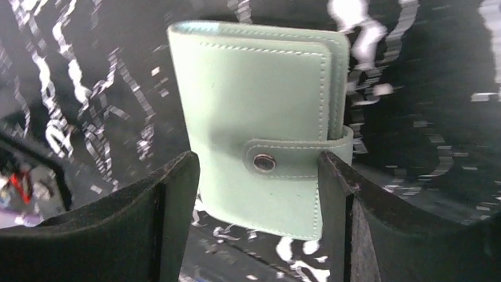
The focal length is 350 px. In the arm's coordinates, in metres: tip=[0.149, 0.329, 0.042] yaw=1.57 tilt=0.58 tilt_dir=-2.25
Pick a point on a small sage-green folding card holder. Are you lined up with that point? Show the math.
Small sage-green folding card holder: at (254, 98)
Spot straight below the gripper: (262, 151)
Gap right in the image ≈ -0.005 m
Gap up in the image ≈ 0.024 m
Image right, in the arm's axes = (cos(yaw), sin(yaw)) = (cos(1.57), sin(1.57)) = (0.001, 1.000)
Image up, in the arm's axes = (-sin(yaw), cos(yaw)) = (-1.000, 0.001)
Move = gap right × image right + gap up × image up = -0.005 × (0.001, 1.000) + 0.024 × (-1.000, 0.001) = (-0.024, -0.005) m
New position = tip + move = (0.149, 0.329) + (-0.024, -0.005) = (0.125, 0.324) m
Distance to move = √((-0.024)² + (-0.005)²) = 0.025 m
Lined up (within 0.02 m)? 0.025 ≥ 0.02, so no
